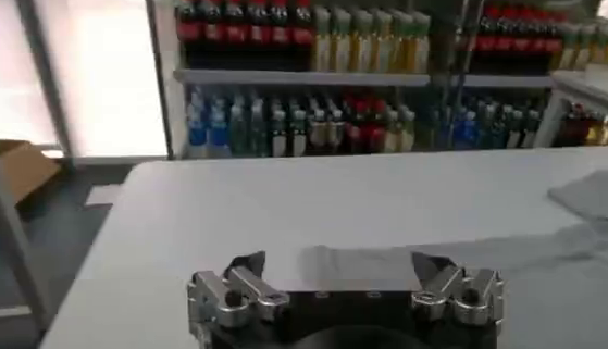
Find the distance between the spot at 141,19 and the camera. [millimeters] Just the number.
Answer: 1611
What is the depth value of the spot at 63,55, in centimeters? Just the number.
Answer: 164.1
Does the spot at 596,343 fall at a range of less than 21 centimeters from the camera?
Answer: no
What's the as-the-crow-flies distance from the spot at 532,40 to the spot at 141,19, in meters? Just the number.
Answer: 1.619
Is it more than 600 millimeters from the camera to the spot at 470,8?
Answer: yes
